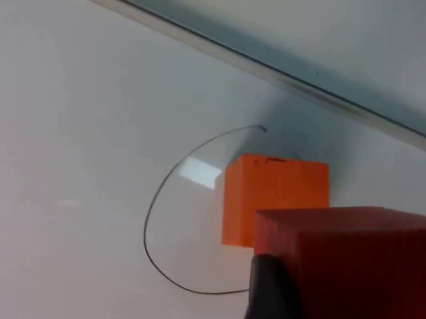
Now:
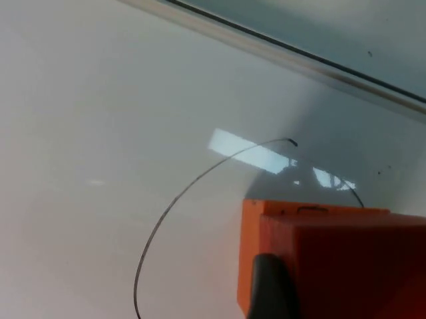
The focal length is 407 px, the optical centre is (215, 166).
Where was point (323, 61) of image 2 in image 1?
[285, 74]
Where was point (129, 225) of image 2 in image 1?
[140, 184]
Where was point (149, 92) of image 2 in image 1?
[158, 87]
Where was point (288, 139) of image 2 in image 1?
[259, 126]
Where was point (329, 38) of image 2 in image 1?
[288, 58]
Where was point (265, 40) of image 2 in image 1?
[244, 57]
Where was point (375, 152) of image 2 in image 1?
[322, 139]
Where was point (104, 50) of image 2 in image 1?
[126, 56]
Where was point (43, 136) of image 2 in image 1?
[77, 115]
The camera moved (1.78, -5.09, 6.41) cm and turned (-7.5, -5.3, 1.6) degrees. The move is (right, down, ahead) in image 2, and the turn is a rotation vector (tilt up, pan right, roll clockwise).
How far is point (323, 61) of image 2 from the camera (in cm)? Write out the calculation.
In image 1: (285, 74)
Lens distortion: small
With the camera's turn undone = (285, 74) rotated by (7.5, 5.3, -1.6) degrees = (325, 11)
Disparity in y = 11 - 61 = -50 px
Pixels from centre = 11 - 166 = -155 px
Depth = (focal length * move down - pixels from centre * move ahead) / disparity = (407 * (-5.09) - (-155) * 6.41) / (-50) = (-2071.63 - (-993.55)) / (-50) = -1078.08 / (-50) = 21.6 cm
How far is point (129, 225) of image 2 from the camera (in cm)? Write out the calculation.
In image 1: (140, 184)
Lens distortion: small
With the camera's turn undone = (140, 184) rotated by (7.5, 5.3, -1.6) degrees = (178, 132)
Disparity in y = 132 - 225 = -93 px
Pixels from centre = 132 - 166 = -34 px
Depth = (focal length * move down - pixels from centre * move ahead) / disparity = (407 * (-5.09) - (-34) * 6.41) / (-93) = (-2071.63 - (-217.94)) / (-93) = -1853.69 / (-93) = 19.9 cm
